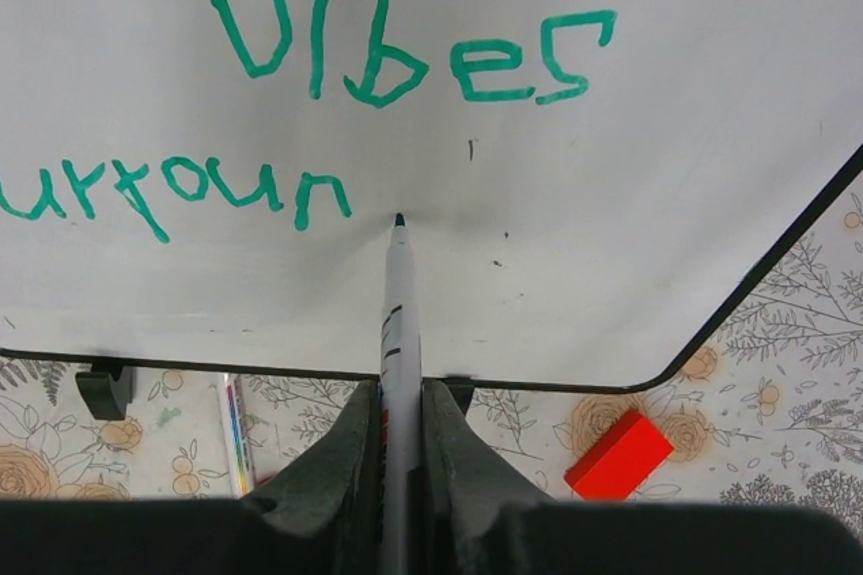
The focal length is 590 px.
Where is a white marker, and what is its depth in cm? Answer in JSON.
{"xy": [401, 314], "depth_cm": 14.7}
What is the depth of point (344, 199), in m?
0.174
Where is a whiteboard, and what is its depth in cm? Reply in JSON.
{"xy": [601, 135], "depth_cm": 15.5}
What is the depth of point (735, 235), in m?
0.186
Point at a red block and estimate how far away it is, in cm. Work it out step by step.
Location: (633, 447)
Edges: (597, 441), (639, 483)
Apparent size = sqrt((639 - 597)**2 + (483 - 441)**2) = 59 px
Real size ~ 2.9 cm
Distance from the camera = focal length * real size / apparent size = 590 * 2.9 / 59 = 29.0 cm
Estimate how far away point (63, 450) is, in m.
0.273
